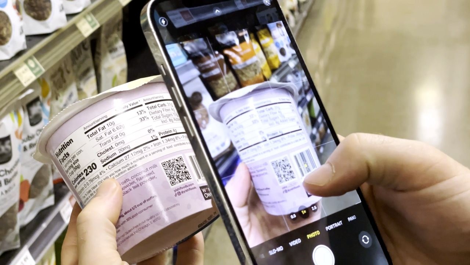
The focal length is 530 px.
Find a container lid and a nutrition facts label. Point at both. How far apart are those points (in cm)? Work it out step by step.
Container lid: pixel (77, 109), depth: about 31.6 cm
Nutrition facts label: pixel (121, 142), depth: about 31.5 cm
Difference across the image: about 3.2 cm
Depth difference = 31.6 - 31.5 = 0.1 cm
Distance = sqrt(difference across the image^2 + depth difference^2) = sqrt(3.2^2 + 0.1^2) = 3.2 cm
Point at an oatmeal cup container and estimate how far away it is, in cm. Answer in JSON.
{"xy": [136, 162], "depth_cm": 31.5}
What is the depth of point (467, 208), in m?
0.339
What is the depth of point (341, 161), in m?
0.335
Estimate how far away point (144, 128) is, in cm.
32.0
